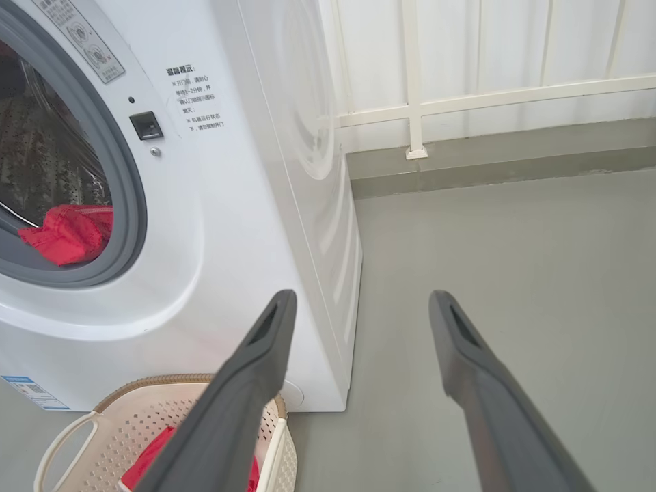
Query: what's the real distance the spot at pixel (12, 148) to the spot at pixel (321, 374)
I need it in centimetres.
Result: It comes to 66.7 centimeters.
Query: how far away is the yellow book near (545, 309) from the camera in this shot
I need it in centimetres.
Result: The camera can't see the yellow book from here.
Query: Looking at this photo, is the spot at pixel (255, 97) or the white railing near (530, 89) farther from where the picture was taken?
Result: The white railing near (530, 89) is further.
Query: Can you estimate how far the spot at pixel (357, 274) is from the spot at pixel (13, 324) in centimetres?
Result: 58.3 centimeters or so.
